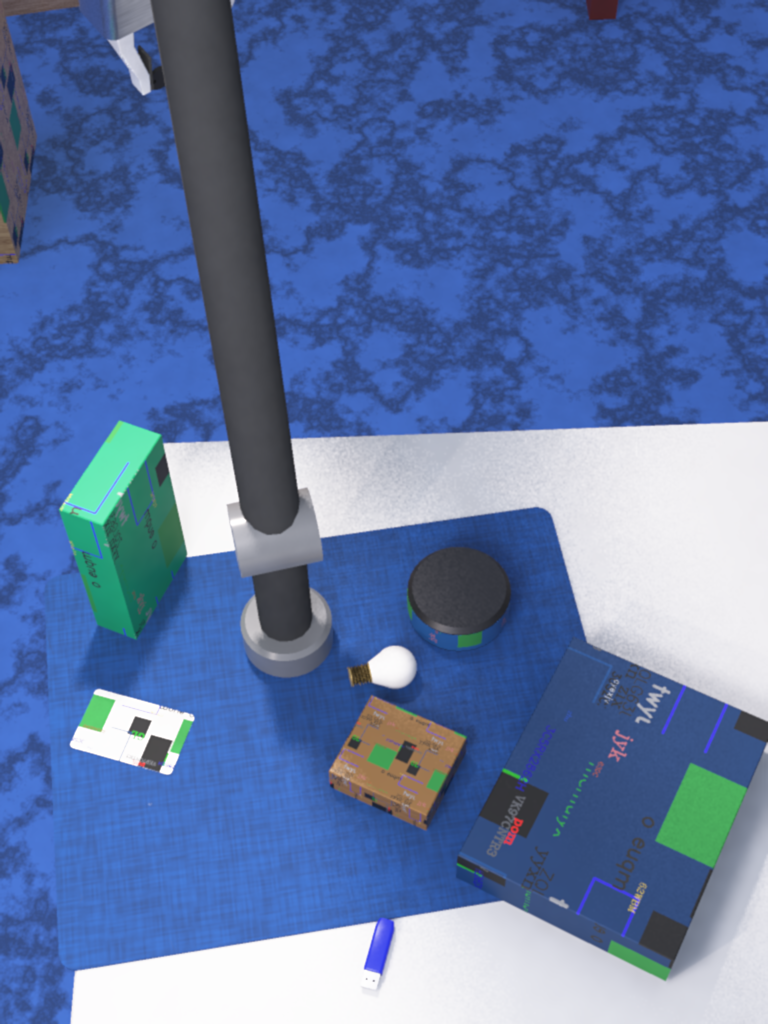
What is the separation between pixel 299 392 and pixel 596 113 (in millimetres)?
922

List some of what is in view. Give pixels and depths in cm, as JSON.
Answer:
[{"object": "box", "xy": [125, 529], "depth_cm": 115.3}]

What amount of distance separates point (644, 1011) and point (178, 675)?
0.446 metres

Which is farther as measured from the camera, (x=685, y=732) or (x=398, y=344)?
(x=398, y=344)

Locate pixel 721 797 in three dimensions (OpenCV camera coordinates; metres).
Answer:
(0.249, 0.211, 1.112)

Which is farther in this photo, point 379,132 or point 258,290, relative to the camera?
point 379,132

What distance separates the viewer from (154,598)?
125.6cm

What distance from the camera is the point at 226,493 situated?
1.336 meters

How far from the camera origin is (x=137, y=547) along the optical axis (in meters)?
1.187

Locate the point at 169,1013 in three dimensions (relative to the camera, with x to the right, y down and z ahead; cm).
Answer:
(-15.3, 35.7, 107.4)

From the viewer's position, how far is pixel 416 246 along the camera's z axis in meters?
2.827

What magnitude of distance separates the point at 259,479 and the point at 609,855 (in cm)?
37.0

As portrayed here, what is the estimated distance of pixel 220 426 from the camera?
2.586 meters

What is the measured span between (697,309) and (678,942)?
183.8 cm

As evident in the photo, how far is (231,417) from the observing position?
1017mm

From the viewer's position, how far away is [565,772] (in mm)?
1126

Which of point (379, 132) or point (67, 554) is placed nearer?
point (67, 554)

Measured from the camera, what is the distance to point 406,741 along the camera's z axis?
115.9cm
